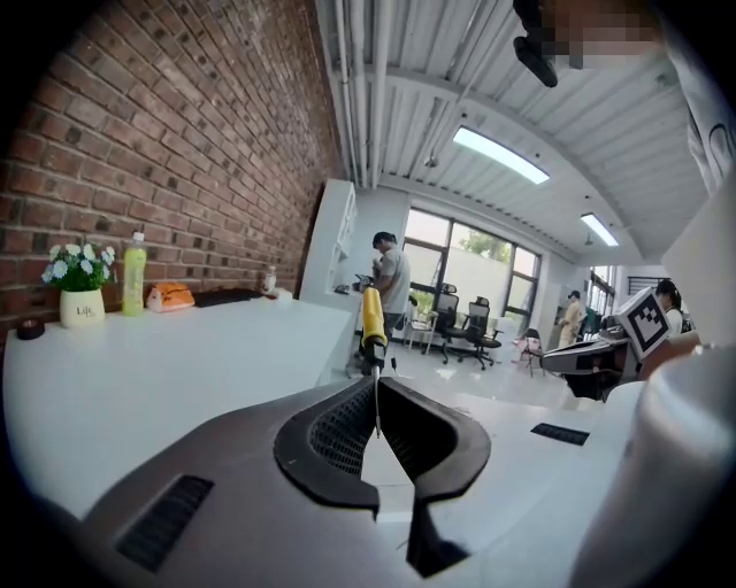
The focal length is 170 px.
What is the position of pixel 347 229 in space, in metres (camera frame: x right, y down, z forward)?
(-0.305, -0.775, 2.007)

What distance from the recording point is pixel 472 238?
324.9 cm

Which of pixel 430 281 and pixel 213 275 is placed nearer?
pixel 213 275

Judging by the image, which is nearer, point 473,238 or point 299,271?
point 299,271

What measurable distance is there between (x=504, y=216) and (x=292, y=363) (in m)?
4.079

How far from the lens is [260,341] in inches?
16.49

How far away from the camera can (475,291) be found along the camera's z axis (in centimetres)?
328.9

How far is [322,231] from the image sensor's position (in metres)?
1.590

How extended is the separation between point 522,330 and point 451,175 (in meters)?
3.806

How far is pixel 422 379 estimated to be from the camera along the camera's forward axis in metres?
1.812

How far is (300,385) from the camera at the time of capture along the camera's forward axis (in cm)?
29.7

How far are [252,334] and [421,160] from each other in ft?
9.620

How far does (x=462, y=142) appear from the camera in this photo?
128.8 centimetres

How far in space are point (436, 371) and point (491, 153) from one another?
260.4 centimetres

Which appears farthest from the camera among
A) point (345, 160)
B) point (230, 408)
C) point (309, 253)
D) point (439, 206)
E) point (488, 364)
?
point (439, 206)

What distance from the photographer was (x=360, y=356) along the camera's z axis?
2119mm

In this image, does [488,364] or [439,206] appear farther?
[439,206]

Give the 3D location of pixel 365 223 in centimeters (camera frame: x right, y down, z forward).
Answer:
(-13.7, -119.0, 282.5)

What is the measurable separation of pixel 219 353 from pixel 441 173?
10.717ft

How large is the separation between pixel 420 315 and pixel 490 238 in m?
2.301

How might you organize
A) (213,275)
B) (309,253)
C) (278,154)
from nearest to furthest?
(213,275) → (278,154) → (309,253)

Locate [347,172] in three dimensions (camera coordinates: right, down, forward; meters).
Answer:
(-0.394, -1.880, 2.374)

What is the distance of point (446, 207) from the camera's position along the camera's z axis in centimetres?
291.0
